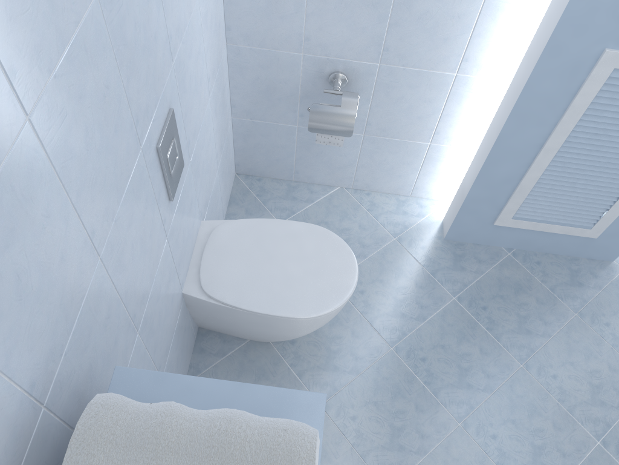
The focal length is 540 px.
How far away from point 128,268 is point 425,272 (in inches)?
52.1

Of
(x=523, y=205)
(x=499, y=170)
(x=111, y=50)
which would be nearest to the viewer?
(x=111, y=50)

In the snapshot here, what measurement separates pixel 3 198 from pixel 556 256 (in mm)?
2088

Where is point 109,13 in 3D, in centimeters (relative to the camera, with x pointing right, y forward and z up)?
(-31, 83, 34)

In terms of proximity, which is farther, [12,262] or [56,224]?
[56,224]

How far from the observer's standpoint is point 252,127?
2061 millimetres

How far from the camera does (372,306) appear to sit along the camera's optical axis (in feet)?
6.60

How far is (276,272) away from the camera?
5.34 ft

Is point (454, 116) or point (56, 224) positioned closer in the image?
point (56, 224)

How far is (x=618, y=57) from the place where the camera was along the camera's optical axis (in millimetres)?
1396

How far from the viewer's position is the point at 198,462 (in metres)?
0.70

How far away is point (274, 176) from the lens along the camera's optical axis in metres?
2.30

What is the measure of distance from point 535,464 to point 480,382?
0.30 metres

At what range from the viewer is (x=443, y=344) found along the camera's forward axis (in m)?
1.95

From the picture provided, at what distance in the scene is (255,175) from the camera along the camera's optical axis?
2310mm

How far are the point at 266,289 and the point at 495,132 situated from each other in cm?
88

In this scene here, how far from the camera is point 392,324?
198cm

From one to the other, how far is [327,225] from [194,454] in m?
1.55

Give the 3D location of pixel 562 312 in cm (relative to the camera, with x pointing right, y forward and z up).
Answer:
(97, 206, -31)

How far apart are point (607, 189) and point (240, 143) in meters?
1.35

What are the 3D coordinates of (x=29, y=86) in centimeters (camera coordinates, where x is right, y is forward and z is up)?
(-33, 64, 17)

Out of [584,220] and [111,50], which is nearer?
[111,50]

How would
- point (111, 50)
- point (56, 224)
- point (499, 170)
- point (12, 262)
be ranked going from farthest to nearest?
point (499, 170), point (111, 50), point (56, 224), point (12, 262)
